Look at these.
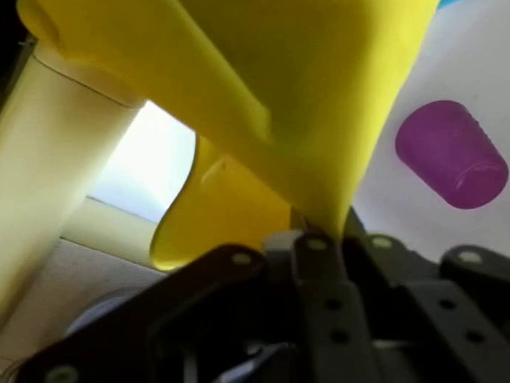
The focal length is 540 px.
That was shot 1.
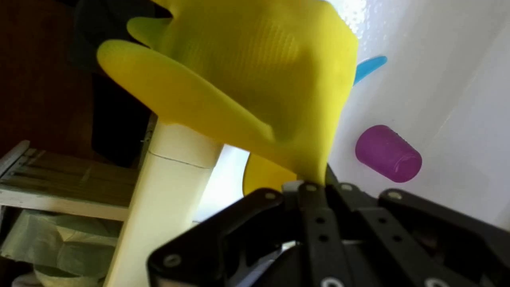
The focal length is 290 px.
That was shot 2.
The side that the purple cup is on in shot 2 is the right.
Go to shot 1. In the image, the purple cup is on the right.
